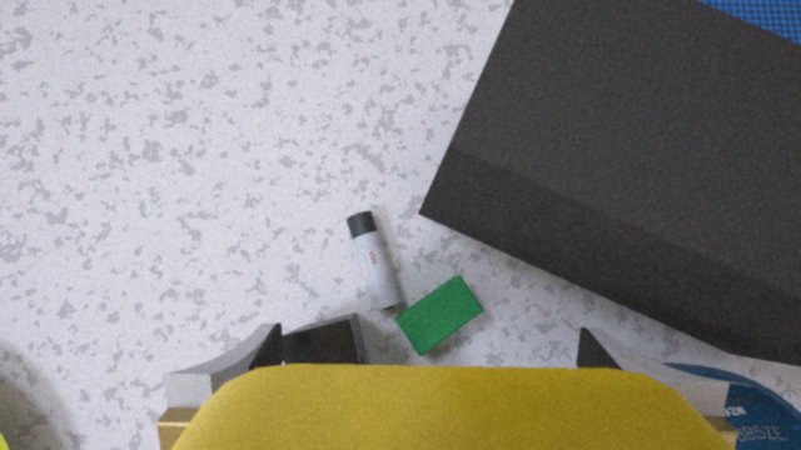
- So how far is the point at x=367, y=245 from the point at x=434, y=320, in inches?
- 2.0 inches
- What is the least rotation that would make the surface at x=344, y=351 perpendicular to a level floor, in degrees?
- 90 deg
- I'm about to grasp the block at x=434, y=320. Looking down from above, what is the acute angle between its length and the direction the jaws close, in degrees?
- 35 deg
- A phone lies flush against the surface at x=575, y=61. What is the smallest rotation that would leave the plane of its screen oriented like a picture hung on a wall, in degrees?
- 90 deg
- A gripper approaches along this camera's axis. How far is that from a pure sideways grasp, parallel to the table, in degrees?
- 81 deg
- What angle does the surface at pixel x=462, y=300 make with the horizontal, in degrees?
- 0 deg
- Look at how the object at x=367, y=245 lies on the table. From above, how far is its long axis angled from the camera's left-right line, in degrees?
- 71 deg
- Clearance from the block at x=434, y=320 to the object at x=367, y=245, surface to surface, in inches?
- 0.2 inches
